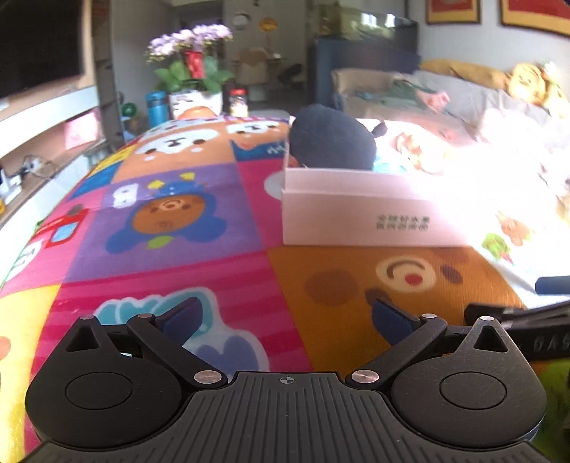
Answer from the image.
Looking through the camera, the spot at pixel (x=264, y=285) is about 18.7 cm away.
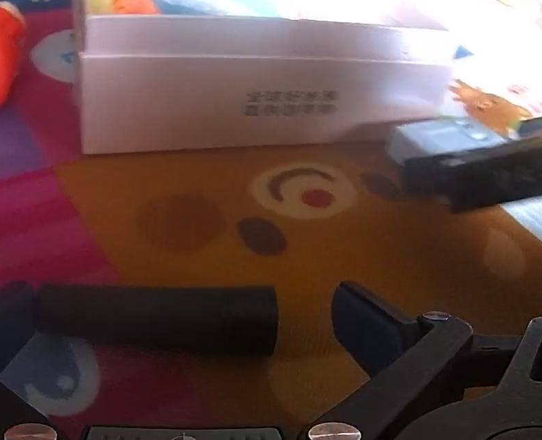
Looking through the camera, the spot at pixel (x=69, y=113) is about 24.9 cm away.
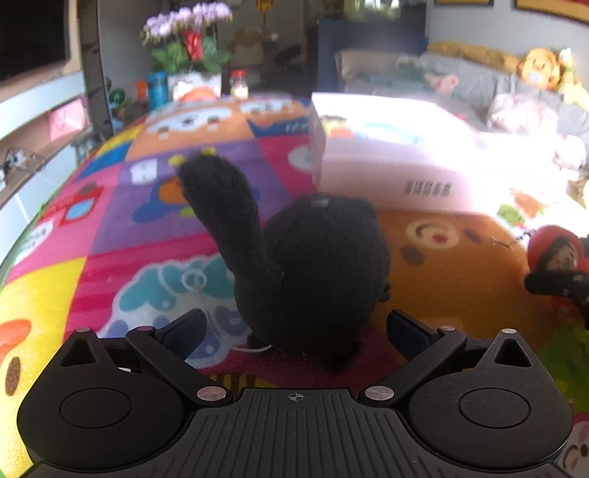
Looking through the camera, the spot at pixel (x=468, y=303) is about 16.4 cm away.
